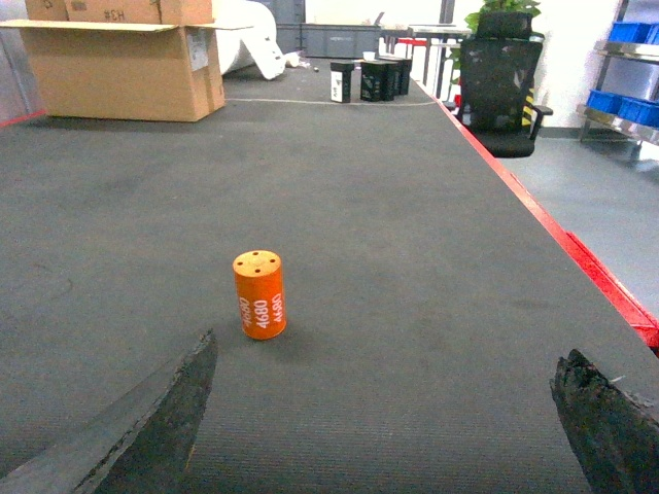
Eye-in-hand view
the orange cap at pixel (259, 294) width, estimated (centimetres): 4
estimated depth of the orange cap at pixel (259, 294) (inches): 15
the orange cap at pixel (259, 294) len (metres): 0.09
